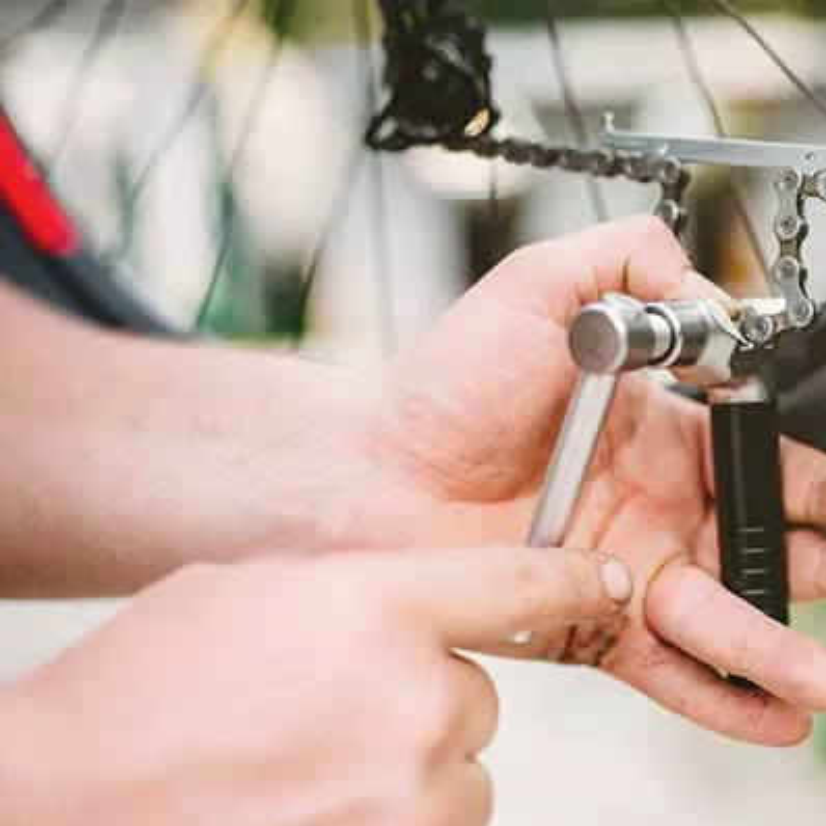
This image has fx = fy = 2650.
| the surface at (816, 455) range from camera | 723 millimetres. |
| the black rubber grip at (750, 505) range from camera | 681 millimetres. |
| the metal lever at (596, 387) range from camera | 613 millimetres. |
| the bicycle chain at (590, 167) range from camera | 796 millimetres. |
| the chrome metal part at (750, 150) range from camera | 671 millimetres. |
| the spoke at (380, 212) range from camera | 1002 millimetres. |
